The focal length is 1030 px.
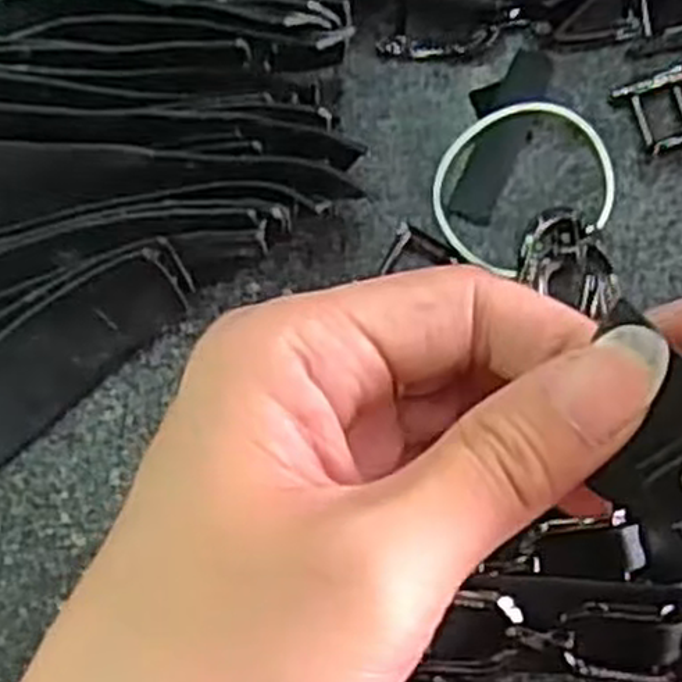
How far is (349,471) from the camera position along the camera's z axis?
0.170 m

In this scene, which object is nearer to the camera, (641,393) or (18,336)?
(641,393)

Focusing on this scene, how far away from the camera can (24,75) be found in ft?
0.856

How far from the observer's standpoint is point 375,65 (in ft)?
0.943

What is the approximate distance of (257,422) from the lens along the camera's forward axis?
6.35 inches

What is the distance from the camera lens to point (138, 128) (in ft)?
0.828

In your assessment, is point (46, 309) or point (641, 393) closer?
point (641, 393)

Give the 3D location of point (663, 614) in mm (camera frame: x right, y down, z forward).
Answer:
(81, 69, 255)

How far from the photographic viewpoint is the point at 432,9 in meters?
0.286

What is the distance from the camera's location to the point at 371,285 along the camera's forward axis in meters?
0.180

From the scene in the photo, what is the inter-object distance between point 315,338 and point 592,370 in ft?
0.149

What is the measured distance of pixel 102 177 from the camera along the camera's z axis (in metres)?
0.253

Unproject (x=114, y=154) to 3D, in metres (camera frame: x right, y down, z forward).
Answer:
(-0.054, -0.044, 0.250)

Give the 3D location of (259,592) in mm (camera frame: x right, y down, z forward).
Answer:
(-12, 37, 148)

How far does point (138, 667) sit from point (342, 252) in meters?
0.155

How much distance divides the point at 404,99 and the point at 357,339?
0.131 metres

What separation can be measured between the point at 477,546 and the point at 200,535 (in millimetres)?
44

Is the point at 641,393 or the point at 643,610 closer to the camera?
the point at 641,393

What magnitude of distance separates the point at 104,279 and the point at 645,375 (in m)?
0.147

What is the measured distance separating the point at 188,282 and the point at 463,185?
7.8 cm

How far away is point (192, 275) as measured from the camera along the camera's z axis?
272 mm
